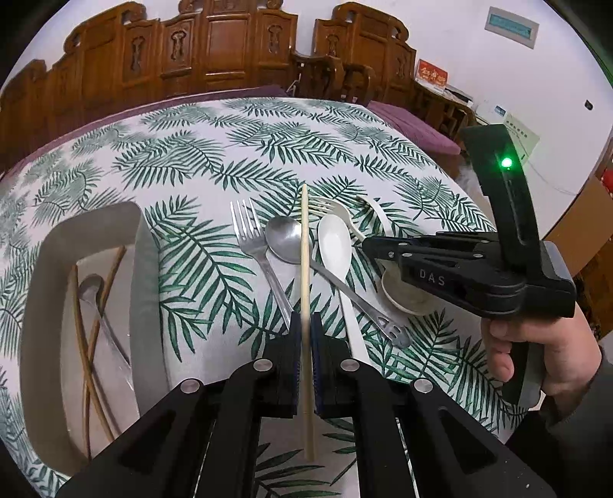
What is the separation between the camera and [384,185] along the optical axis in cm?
31.9

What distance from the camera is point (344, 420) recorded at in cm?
13.8

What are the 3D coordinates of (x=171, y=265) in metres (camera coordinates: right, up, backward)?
(-0.121, -0.004, -0.187)

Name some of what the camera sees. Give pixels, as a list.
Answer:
- metal spoon (92,291)
- grey tray (92,226)
- pale wooden chopstick (305,249)

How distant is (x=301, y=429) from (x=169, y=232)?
0.210 meters

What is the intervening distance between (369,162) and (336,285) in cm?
25.1

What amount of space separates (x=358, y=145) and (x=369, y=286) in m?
0.300

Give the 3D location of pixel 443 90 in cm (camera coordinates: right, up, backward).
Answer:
(99.1, 122.4, -114.9)

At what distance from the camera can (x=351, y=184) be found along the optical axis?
30.4 cm

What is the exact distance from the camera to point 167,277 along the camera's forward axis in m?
0.179

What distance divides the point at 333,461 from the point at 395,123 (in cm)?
106.3

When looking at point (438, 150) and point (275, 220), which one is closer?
point (275, 220)

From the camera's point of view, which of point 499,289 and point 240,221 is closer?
point 499,289

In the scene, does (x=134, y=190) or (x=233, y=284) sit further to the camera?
(x=134, y=190)

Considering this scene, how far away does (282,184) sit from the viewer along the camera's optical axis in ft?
0.914

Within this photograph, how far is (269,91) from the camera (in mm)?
892

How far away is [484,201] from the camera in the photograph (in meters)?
1.343

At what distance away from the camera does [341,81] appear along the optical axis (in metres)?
0.583
